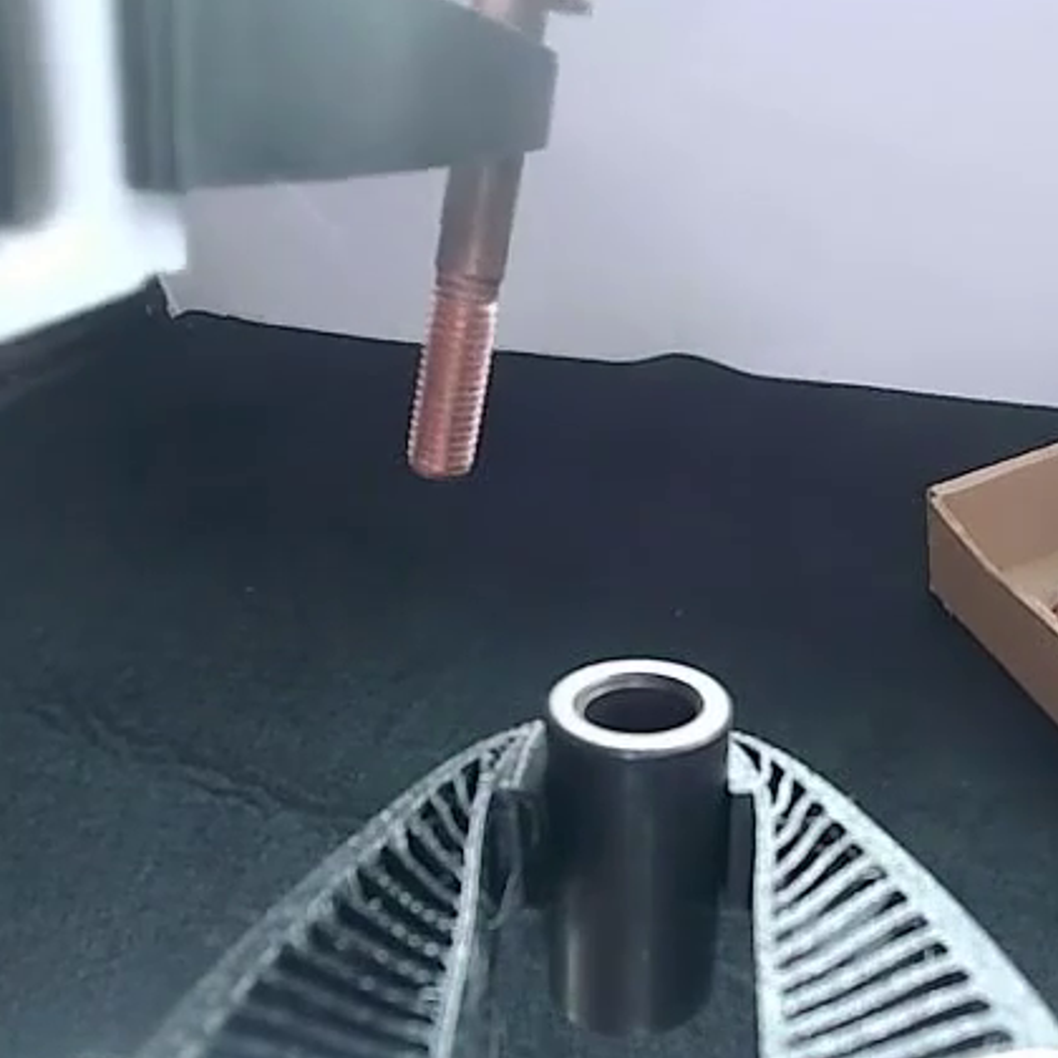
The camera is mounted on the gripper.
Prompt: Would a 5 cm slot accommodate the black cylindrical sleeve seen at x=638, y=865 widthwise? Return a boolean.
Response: true

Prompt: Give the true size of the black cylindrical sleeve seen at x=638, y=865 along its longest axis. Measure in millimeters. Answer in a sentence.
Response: The true length of the black cylindrical sleeve seen at x=638, y=865, not its pixel size, is 43 mm.

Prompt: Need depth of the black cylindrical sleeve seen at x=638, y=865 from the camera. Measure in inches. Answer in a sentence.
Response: The distance between the lens and the black cylindrical sleeve seen at x=638, y=865 is 4.7 in.

